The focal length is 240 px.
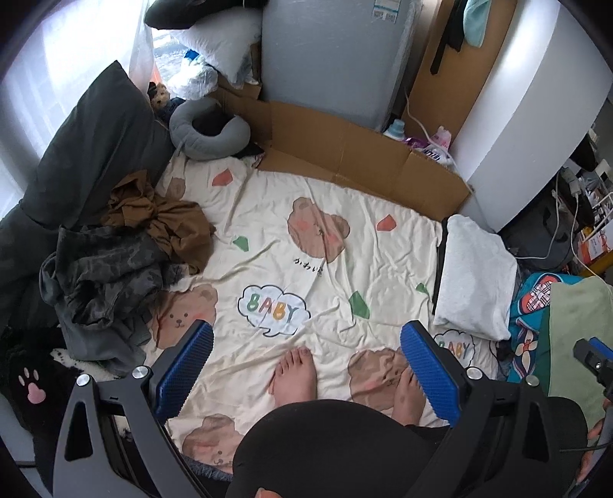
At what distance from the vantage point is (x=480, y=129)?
532 millimetres

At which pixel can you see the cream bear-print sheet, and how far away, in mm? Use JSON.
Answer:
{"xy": [307, 268], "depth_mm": 645}

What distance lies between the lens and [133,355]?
469 millimetres

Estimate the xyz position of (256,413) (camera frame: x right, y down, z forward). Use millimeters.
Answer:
(-121, 373, 469)

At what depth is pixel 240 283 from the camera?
613 millimetres

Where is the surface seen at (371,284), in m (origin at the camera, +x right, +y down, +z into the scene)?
(0.179, 0.074, 0.639)

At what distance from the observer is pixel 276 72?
0.621 meters

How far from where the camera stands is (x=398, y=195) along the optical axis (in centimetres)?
78.3

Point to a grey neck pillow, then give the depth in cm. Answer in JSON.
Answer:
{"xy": [211, 130], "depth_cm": 69.6}

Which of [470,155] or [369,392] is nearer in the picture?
[369,392]

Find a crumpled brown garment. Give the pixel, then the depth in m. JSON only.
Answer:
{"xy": [165, 218], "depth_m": 0.578}

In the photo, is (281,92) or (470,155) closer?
(470,155)

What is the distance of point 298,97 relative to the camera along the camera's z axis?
68.0 cm

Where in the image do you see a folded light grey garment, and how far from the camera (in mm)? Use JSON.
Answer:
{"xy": [475, 276], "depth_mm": 557}

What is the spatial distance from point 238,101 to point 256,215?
0.469 meters

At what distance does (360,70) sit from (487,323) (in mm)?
830

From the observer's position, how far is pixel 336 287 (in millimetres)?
625

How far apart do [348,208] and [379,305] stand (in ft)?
1.071

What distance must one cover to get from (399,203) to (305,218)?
14.25 inches

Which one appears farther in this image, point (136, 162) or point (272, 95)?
point (272, 95)

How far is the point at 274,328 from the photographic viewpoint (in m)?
0.565

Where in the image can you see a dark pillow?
(96, 146)
